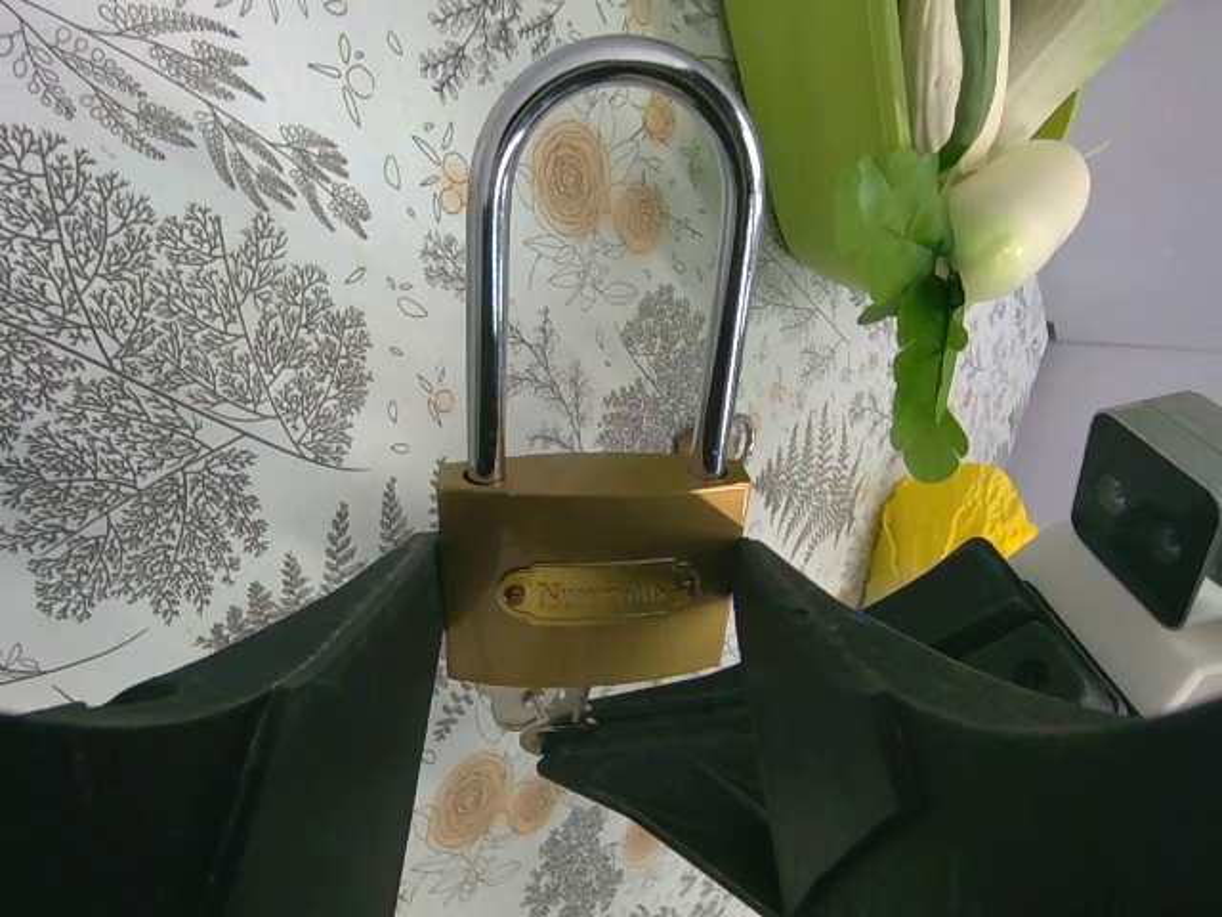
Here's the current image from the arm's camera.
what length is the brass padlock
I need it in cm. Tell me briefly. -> Physically, the brass padlock is about 11.4 cm in length.
